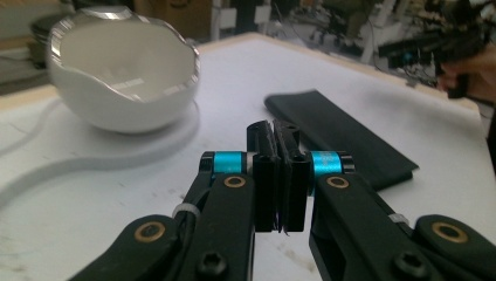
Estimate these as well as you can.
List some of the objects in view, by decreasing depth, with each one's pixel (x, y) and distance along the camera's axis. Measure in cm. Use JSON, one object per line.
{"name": "black folded cloth", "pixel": [323, 125], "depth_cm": 31.9}
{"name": "white bowl", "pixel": [118, 69], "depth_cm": 29.2}

